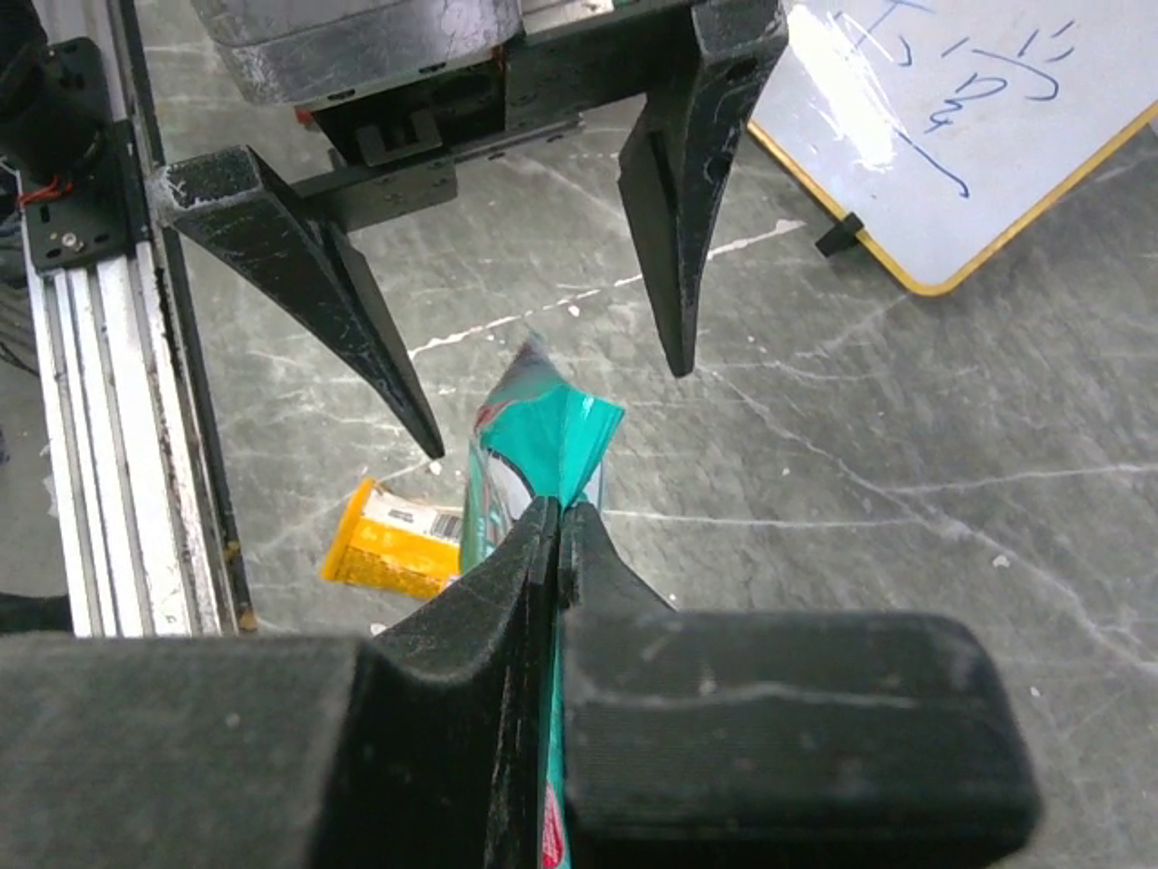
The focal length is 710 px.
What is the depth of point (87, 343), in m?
0.50
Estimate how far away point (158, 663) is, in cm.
3.3
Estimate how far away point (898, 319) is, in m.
0.48
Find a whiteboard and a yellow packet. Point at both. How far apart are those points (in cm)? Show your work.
Whiteboard: at (938, 118), depth ~ 44.6 cm
Yellow packet: at (395, 544), depth ~ 42.9 cm
Offset across the image ~ 43.0 cm
Depth offset = 44.6 - 42.9 = 1.7 cm
Straight-line distance = sqrt(offset across the image**2 + depth offset**2) = sqrt(43.0**2 + 1.7**2) = 43.0 cm
